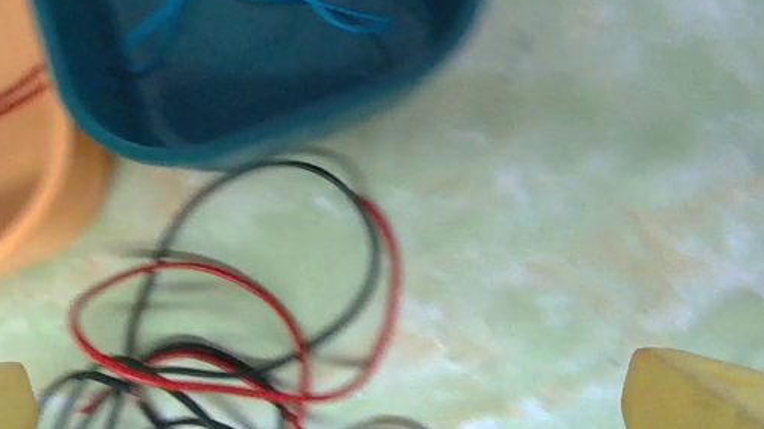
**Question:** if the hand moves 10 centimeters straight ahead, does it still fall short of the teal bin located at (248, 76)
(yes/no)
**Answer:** yes

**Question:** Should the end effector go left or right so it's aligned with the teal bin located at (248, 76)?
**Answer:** left

